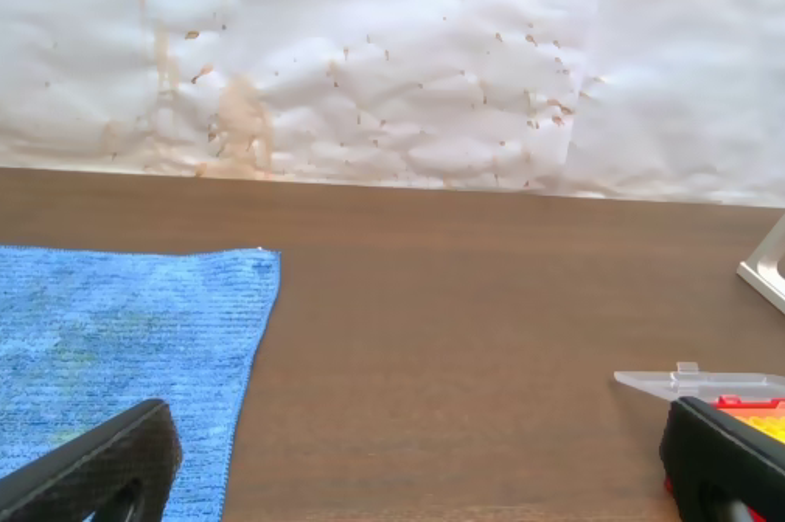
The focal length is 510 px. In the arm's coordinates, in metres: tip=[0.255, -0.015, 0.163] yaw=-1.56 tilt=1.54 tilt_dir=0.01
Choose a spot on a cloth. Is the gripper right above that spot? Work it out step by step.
Cloth: pixel (78, 368)
Spot straight below the gripper: below the picture
Offset right in the picture ≈ -0.202 m
Offset up in the picture ≈ 0.158 m
Picture right, in the arm's axes = (cos(yaw), sin(yaw)) = (cos(-1.56), sin(-1.56)) = (0.011, -1.000)
Picture up, in the arm's axes = (-sin(yaw), cos(yaw)) = (1.000, 0.011)
Move = offset right · picture right + offset up · picture up = -0.202 · (0.011, -1.000) + 0.158 · (1.000, 0.011) = (0.156, 0.204) m
New position = tip + move = (0.255, -0.015) + (0.156, 0.204) = (0.411, 0.189) m
Distance to move = √(0.156² + 0.204²) = 0.257 m
Lined up (within 0.02 m)? 0.257 ≥ 0.02, so no
